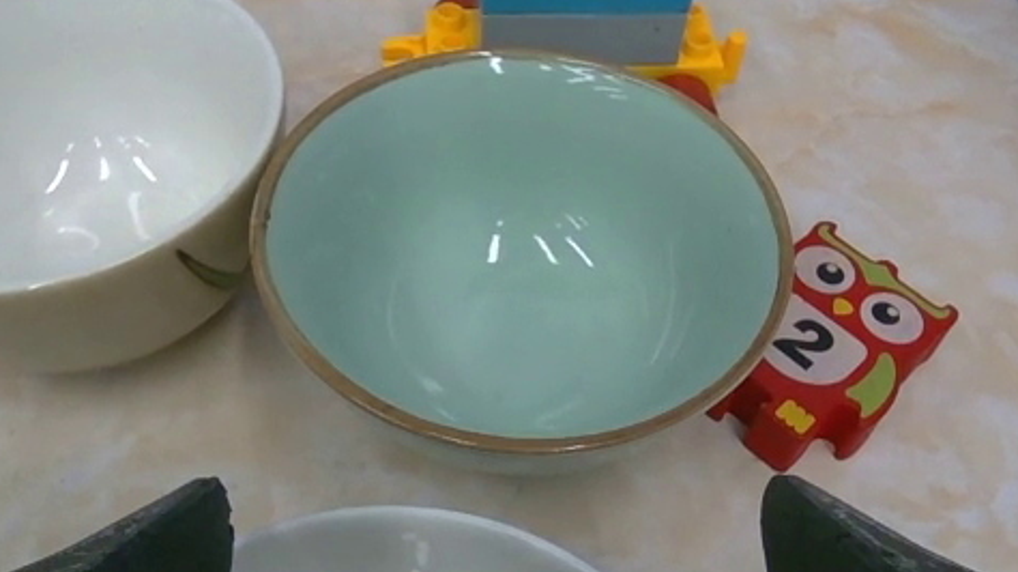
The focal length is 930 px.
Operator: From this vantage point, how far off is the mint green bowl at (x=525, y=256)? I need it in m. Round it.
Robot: Its depth is about 0.25 meters.
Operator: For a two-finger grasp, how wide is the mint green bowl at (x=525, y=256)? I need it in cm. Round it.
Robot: Around 12 centimeters, I'd say.
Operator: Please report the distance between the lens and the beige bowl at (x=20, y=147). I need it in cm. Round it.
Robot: Somewhere near 26 centimeters.
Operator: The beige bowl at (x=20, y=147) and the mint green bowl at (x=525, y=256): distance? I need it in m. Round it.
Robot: They're about 0.15 meters apart.
